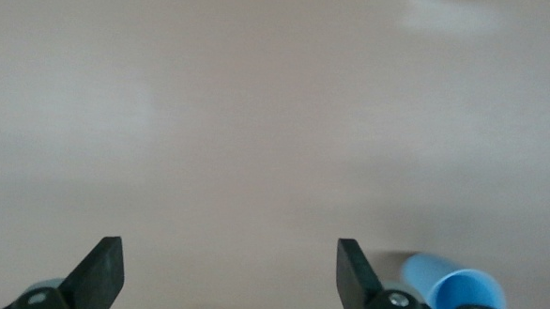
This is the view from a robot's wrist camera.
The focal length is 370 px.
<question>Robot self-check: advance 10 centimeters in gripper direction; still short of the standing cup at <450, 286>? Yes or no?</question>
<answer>yes</answer>
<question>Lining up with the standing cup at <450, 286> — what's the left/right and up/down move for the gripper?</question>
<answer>25.6 centimeters right and 16.6 centimeters down should do it.</answer>
